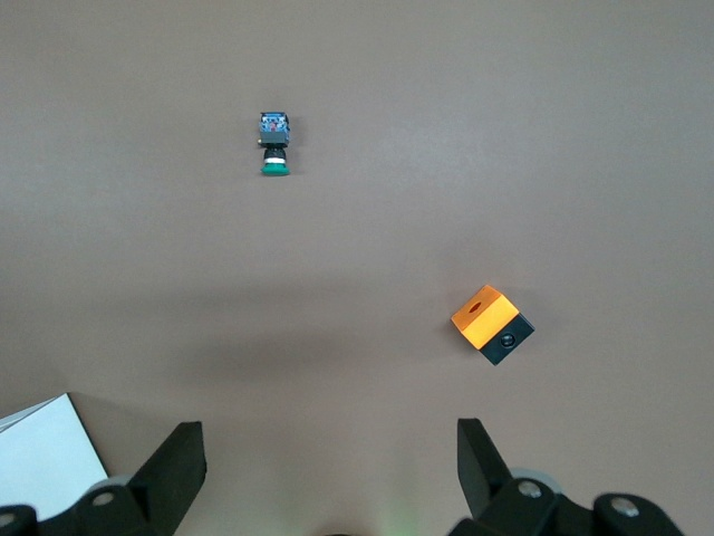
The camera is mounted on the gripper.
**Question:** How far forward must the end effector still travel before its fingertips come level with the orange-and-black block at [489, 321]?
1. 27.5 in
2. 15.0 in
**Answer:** 2.

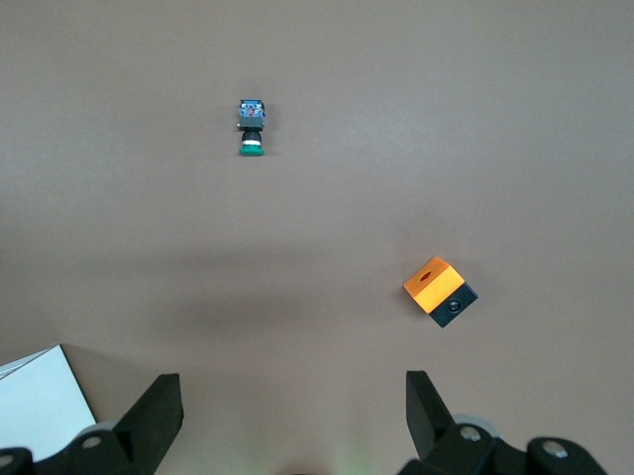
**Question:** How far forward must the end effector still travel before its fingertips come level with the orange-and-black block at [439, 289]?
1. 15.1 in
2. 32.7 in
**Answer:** 1.

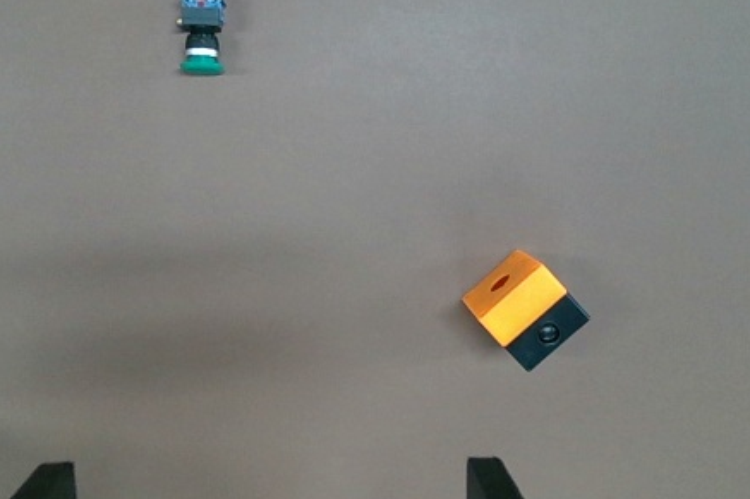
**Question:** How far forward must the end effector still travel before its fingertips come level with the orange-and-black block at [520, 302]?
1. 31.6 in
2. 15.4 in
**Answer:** 2.

